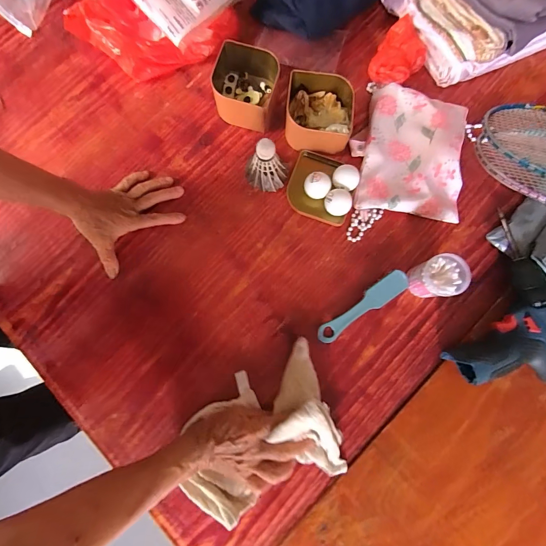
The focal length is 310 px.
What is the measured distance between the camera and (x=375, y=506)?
42.3cm

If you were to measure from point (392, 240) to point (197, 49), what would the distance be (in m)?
0.443

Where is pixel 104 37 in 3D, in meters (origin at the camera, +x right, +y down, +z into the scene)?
(-0.259, -0.364, 0.469)

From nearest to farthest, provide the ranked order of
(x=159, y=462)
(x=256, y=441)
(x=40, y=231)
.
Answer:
(x=159, y=462) → (x=256, y=441) → (x=40, y=231)

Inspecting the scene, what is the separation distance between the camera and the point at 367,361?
45.6cm

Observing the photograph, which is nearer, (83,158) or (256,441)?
(256,441)

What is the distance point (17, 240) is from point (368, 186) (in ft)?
1.799

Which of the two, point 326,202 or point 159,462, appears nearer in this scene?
point 159,462

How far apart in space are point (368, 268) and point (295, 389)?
204mm

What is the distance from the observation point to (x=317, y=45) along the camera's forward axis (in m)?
0.521

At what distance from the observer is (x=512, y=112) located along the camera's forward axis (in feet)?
1.638

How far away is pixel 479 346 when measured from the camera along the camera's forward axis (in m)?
0.424

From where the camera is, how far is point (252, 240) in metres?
0.482

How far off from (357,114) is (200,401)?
510 mm

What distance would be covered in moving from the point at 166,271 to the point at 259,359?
19.0cm

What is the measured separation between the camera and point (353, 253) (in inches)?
18.85

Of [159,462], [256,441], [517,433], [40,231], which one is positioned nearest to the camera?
[159,462]

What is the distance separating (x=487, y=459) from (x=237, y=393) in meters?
0.346

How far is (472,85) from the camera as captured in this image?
0.529 m

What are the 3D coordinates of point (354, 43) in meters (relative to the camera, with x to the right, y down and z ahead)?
(0.142, -0.402, 0.535)

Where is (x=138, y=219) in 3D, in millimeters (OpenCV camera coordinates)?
(-200, -80, 464)

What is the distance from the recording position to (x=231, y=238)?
48.3cm
